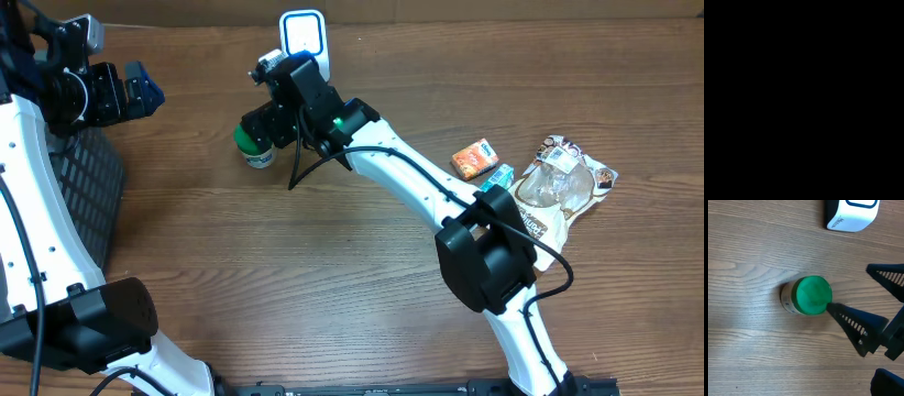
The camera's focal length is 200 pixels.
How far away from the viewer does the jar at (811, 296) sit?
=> 0.323 metres.
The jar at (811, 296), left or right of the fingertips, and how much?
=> 0.057 metres right.
